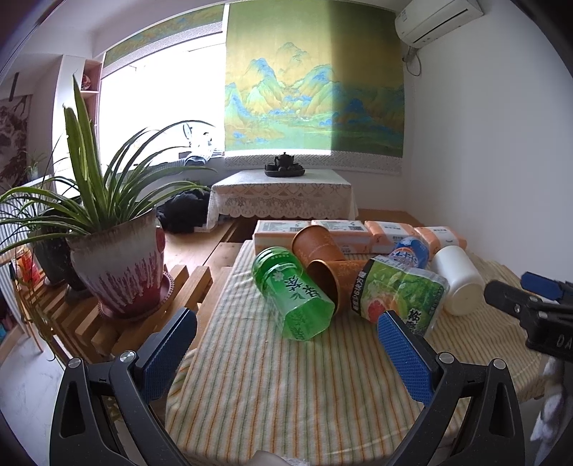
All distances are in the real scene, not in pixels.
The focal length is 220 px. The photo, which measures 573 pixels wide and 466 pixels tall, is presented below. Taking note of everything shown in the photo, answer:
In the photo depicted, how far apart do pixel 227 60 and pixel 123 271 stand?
74.22 inches

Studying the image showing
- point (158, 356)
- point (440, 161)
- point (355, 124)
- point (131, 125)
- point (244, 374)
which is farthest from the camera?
point (131, 125)

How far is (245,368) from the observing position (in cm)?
19.8

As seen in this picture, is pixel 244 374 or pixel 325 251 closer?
pixel 244 374

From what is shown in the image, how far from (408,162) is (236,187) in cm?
144.9

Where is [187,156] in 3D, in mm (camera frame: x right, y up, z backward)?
(-854, 744, -1630)

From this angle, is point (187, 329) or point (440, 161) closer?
point (187, 329)

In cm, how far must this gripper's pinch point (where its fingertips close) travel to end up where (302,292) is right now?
9.2

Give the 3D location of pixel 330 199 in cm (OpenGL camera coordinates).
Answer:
(20.9, 22.4, -106.0)

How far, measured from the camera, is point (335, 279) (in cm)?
23.6

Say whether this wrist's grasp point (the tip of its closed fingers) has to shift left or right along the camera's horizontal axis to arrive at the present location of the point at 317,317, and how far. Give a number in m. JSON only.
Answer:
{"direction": "right", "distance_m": 0.031}

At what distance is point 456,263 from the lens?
0.252 meters

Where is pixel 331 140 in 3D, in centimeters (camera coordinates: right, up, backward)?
(33.8, 81.5, -156.9)

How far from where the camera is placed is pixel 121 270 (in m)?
0.215

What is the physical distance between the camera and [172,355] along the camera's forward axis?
0.249 ft

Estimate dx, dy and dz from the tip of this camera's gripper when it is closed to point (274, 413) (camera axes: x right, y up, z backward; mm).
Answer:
(-11, -114, -22)

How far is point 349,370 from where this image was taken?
0.195 meters

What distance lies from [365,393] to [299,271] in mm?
157

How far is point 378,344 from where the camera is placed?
222 millimetres

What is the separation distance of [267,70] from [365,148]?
100.9 centimetres

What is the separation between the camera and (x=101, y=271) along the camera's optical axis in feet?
0.648

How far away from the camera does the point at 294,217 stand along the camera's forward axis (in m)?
1.116

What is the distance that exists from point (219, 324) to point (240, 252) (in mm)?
196

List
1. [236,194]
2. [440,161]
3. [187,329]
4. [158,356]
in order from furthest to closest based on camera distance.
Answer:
[440,161] → [236,194] → [187,329] → [158,356]

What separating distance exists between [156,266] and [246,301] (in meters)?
0.141

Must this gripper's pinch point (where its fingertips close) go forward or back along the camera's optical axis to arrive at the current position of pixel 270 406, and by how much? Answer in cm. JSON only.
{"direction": "forward", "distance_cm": 2.9}
